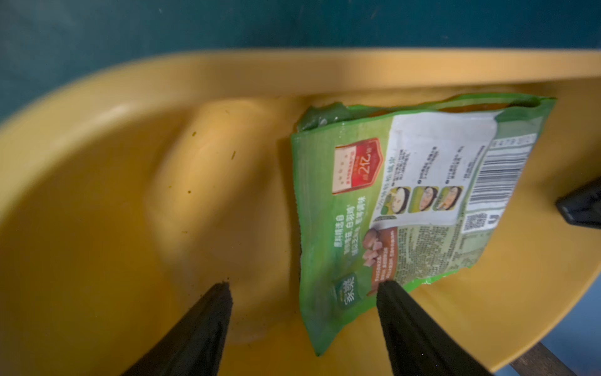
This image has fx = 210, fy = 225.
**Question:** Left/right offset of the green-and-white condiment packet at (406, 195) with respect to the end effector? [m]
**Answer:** right 0.062 m

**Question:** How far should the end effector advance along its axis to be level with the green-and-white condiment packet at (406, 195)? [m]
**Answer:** approx. 0.046 m

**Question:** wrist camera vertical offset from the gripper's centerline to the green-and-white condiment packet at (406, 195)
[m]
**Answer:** up 0.023 m

